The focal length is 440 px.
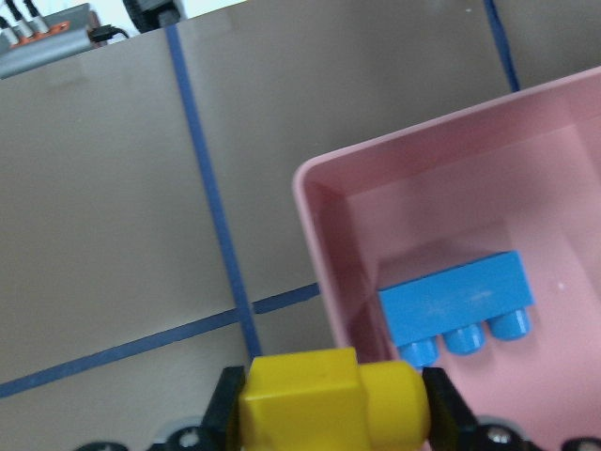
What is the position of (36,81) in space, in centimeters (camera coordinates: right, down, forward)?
(-21.9, -12.0, 35.6)

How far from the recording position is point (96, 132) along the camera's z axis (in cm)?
34.9

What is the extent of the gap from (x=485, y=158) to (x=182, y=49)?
9.99 inches

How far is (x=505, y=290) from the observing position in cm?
28.6

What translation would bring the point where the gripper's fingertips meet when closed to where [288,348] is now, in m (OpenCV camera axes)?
(-0.023, 0.033, 0.165)

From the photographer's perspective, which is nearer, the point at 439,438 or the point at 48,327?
the point at 439,438

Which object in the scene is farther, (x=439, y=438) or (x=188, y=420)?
(x=188, y=420)

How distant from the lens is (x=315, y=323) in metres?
0.326

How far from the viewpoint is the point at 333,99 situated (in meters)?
0.343

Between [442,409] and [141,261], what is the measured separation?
26.8 cm

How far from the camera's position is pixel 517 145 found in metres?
0.330

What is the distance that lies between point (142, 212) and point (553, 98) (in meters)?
0.293

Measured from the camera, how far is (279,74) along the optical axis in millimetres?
347

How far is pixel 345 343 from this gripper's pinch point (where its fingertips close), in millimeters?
71

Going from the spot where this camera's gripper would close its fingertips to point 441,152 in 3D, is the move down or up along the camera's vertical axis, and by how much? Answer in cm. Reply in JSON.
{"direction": "up", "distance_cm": 10.8}

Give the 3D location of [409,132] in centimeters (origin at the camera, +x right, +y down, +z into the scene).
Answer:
(5.6, -5.0, 22.7)

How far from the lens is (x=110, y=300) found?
0.334 metres

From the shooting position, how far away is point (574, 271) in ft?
1.042

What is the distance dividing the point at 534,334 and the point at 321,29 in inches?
11.14

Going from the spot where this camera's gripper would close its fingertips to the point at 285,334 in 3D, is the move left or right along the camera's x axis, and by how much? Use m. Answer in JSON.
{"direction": "left", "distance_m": 0.025}

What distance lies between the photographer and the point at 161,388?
32.5cm

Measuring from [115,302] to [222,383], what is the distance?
0.228 m

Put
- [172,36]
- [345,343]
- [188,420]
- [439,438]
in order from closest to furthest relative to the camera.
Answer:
[439,438] → [345,343] → [188,420] → [172,36]

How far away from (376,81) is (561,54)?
14.6 centimetres

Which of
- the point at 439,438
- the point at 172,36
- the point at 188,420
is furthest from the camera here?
the point at 172,36

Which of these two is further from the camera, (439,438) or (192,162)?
(192,162)

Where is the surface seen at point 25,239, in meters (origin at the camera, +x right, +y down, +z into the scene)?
(-0.218, 0.009, 0.342)
